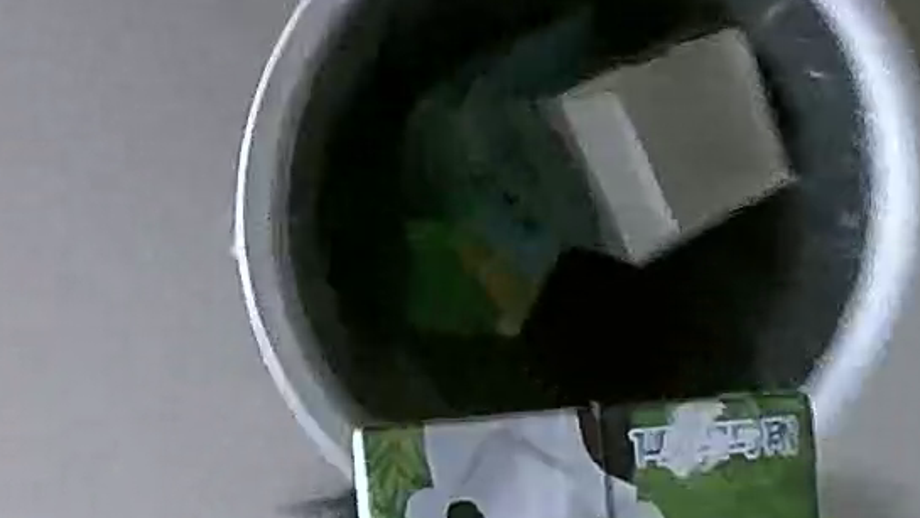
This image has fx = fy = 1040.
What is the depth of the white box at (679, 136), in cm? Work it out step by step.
Actual size: about 7.1 cm
Edges: (646, 62), (717, 221)
Size in pixels = sqrt((717 - 646)^2 + (221 - 62)^2) = 174 px
Depth = focal length * actual size / size in pixels = 1040 * 7.1 / 174 = 42.4 cm
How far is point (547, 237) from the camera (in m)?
0.473
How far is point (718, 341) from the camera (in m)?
0.455
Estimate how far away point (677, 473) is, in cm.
10.9
